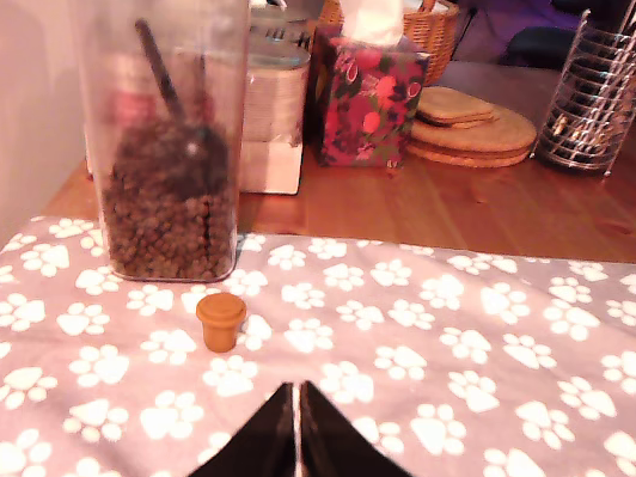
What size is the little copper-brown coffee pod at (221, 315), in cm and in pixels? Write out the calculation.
Physical span ≈ 3.6 cm
Edge pixels: (221, 293), (221, 352)
Span in pixels = 352 − 293 = 59 px
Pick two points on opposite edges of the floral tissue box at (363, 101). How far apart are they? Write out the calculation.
Physical span ≈ 12.0 cm
Edge pixels: (354, 165), (372, 46)
Span in pixels = √((372 − 354)² + (165 − 46)²) = 120 px
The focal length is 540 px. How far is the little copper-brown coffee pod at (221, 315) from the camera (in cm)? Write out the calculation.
Depth = focal length × physical span / span in pixels = 540 × 3.6 / 59 = 32.9 cm
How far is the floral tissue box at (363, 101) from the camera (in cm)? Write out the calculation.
Depth = focal length × physical span / span in pixels = 540 × 12.0 / 120 = 54.0 cm
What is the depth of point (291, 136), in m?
0.500
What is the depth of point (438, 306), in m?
0.395
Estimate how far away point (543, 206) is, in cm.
55.2
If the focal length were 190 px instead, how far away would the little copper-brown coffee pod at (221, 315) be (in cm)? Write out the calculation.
Depth = focal length × physical span / span in pixels = 190 × 3.6 / 59 = 11.6 cm
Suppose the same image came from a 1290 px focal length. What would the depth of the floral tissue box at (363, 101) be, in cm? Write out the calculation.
Depth = focal length × physical span / span in pixels = 1290 × 12.0 / 120 = 129.0 cm
